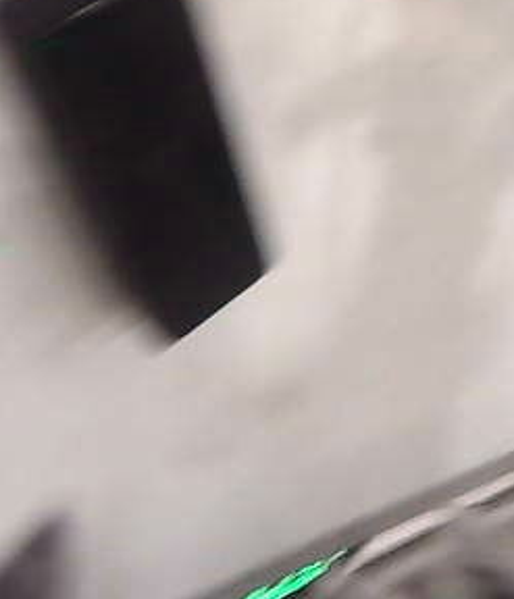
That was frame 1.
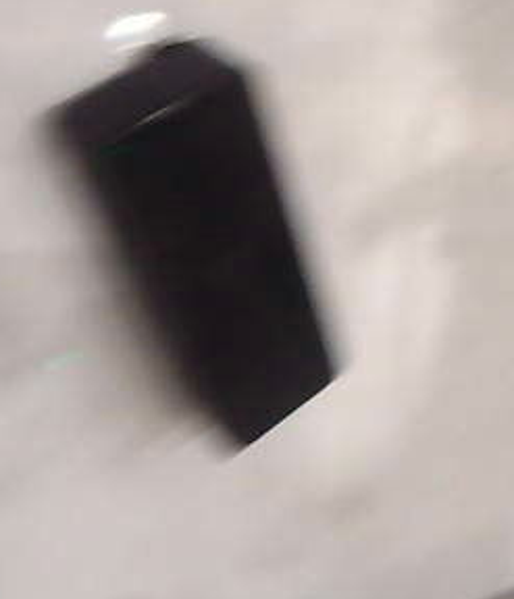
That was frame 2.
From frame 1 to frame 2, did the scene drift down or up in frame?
Down.
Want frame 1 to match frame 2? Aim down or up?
Up.
